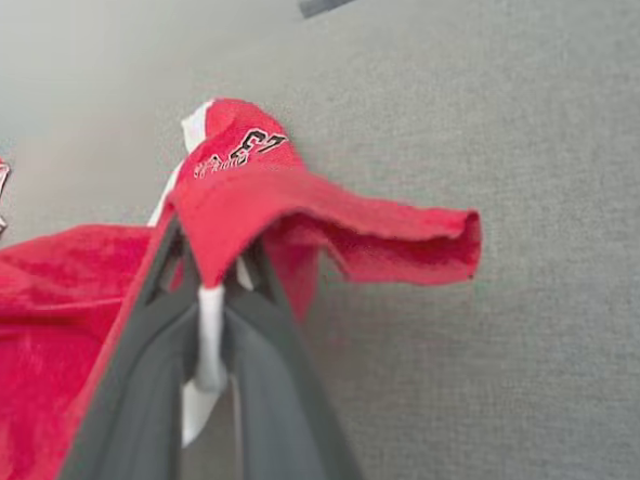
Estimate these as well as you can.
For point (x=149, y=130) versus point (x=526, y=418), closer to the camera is point (x=526, y=418).
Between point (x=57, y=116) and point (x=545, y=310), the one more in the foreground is point (x=545, y=310).
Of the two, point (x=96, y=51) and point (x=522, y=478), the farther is point (x=96, y=51).
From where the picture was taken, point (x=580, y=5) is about 34 centimetres away.
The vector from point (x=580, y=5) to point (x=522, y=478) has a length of 26 centimetres.
